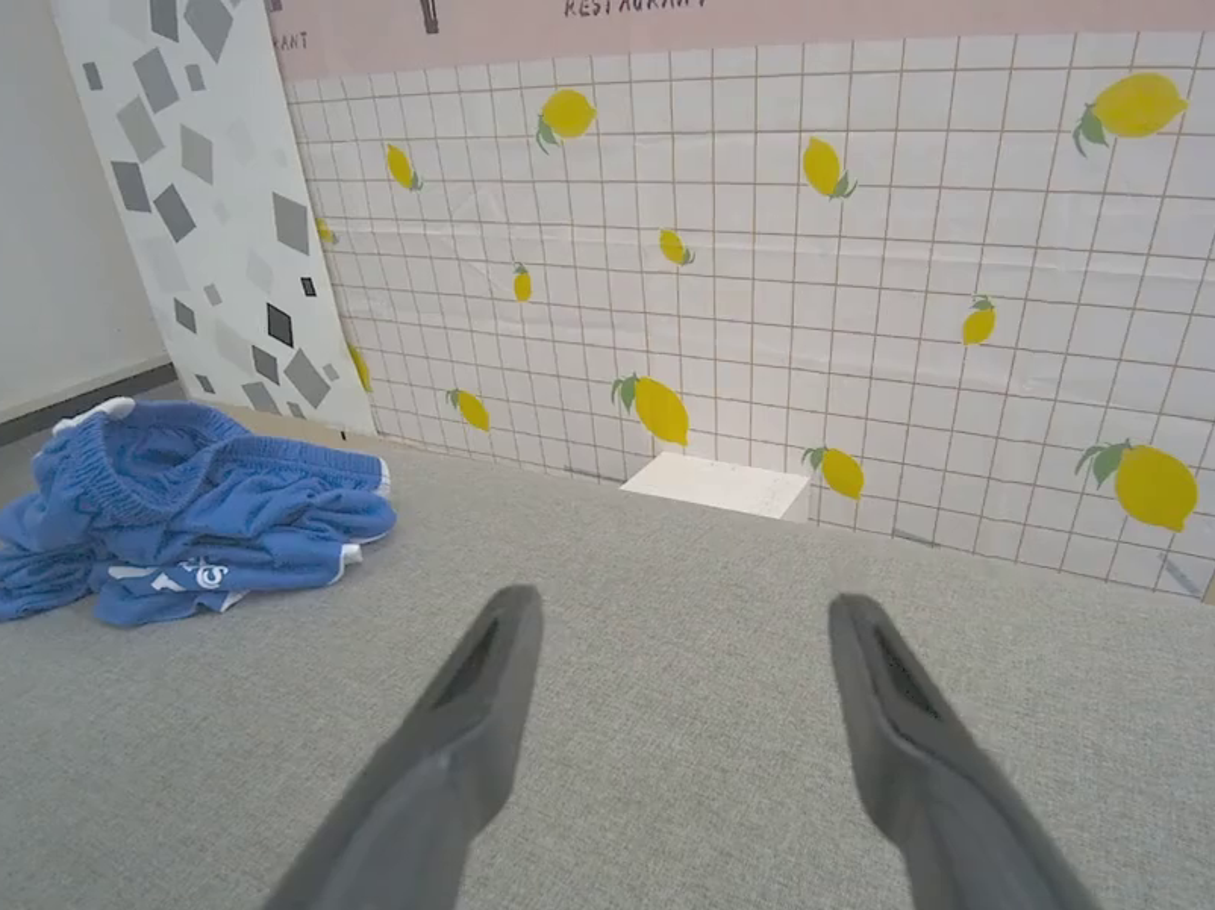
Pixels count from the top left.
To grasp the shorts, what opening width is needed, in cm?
I'd say 11.4 centimeters.

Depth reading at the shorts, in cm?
It's 35.5 centimeters away.

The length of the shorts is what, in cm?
It measures roughly 20.2 centimeters.

